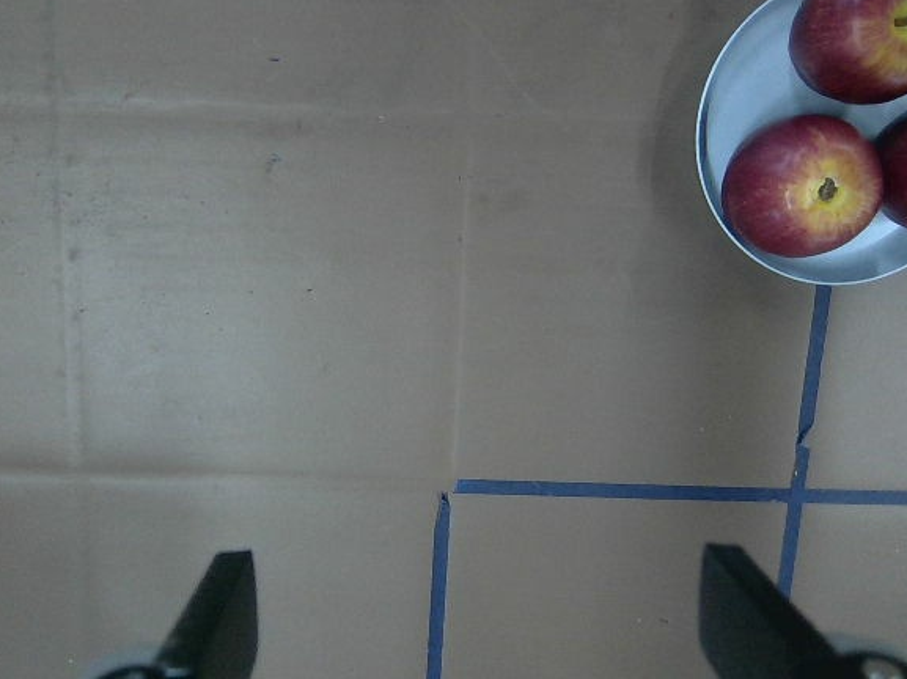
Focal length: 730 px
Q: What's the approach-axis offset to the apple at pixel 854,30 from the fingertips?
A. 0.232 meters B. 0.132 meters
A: A. 0.232 meters
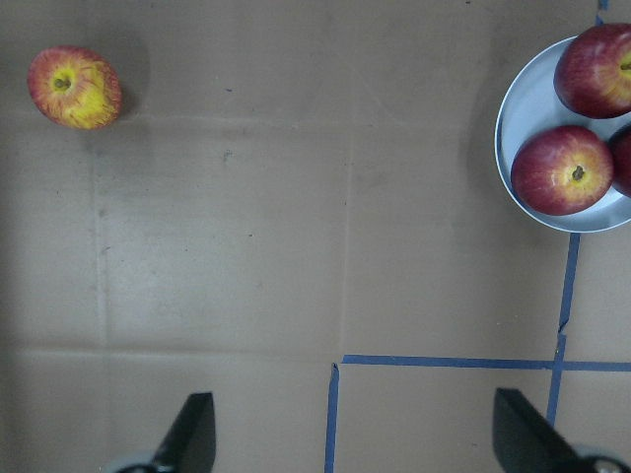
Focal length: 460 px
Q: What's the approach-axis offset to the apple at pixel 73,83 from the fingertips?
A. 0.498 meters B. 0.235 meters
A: B. 0.235 meters
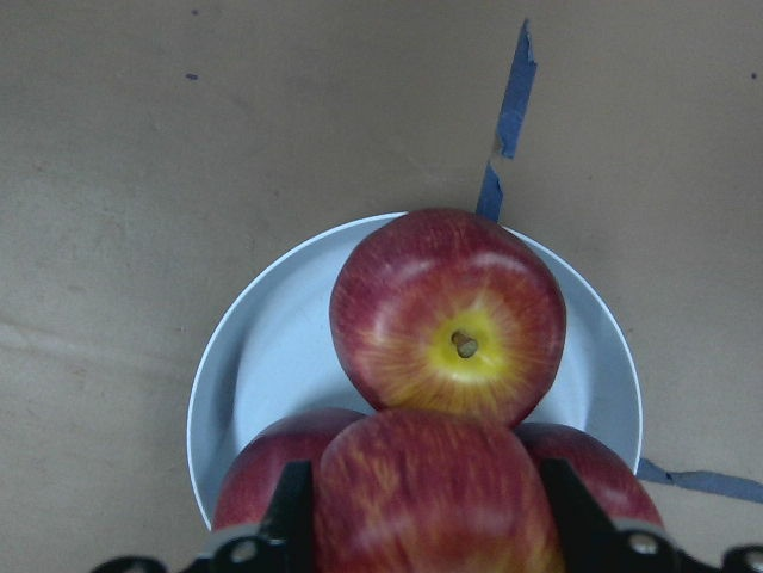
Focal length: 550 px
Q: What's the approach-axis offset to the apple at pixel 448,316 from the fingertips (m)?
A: 0.006 meters.
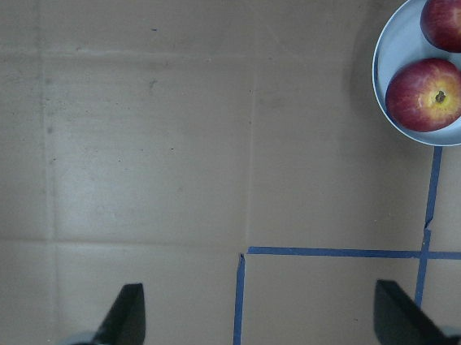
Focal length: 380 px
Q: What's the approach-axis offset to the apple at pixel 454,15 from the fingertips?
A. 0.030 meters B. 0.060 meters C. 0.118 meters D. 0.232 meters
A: D. 0.232 meters
